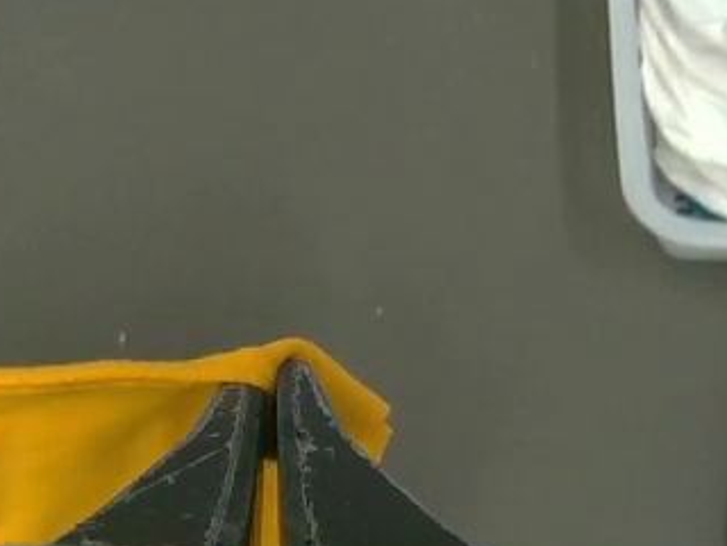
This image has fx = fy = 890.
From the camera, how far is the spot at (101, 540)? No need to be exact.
8 cm

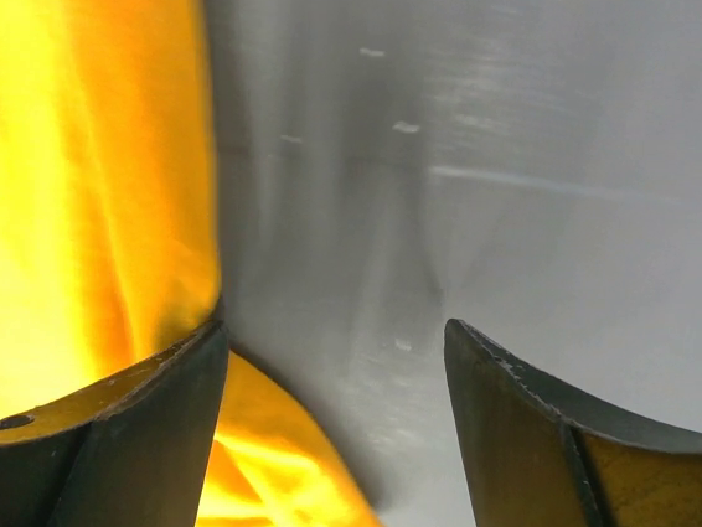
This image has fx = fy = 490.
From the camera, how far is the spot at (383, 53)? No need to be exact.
12 cm

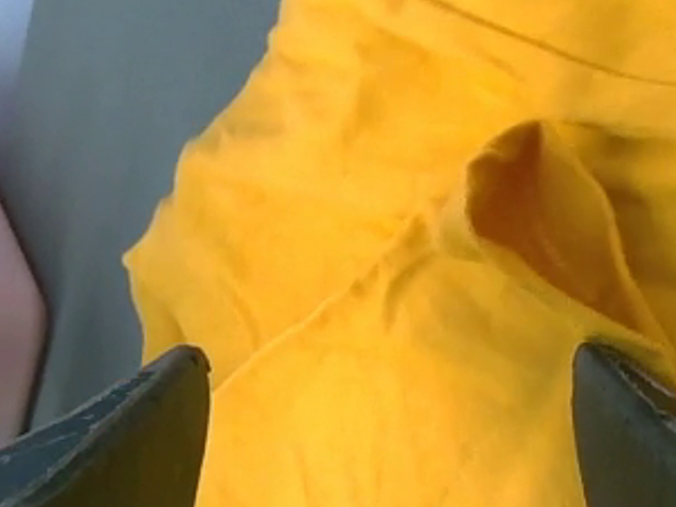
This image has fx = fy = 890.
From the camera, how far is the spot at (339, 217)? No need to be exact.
21 cm

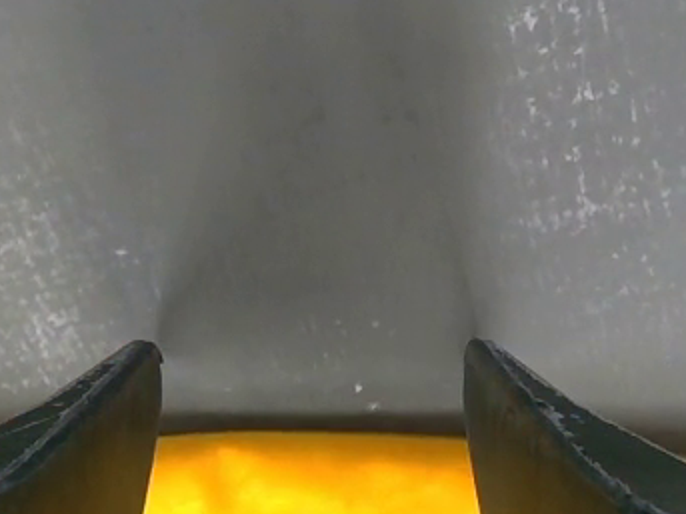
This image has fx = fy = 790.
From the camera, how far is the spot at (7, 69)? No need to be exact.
13 cm

